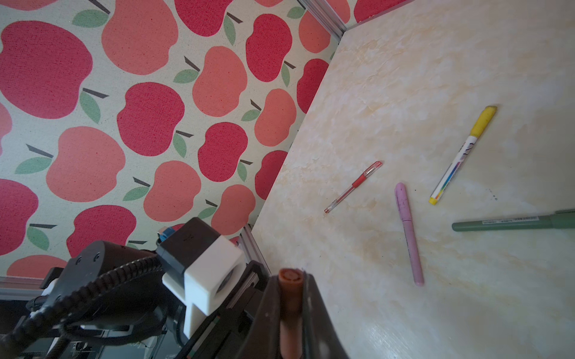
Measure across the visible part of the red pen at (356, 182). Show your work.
Real size ≈ 15.0 cm
Opposite edges: (324, 211), (380, 162)
Apparent size = √((380 - 324)² + (211 - 162)²) = 74 px
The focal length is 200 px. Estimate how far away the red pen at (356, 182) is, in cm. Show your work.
Depth = focal length · real size / apparent size = 200 · 15.0 / 74 = 40.5 cm
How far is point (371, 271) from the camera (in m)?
0.325
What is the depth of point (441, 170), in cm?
29.7
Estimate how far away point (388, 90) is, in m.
0.428
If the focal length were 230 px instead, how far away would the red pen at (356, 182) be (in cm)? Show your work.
Depth = focal length · real size / apparent size = 230 · 15.0 / 74 = 46.6 cm
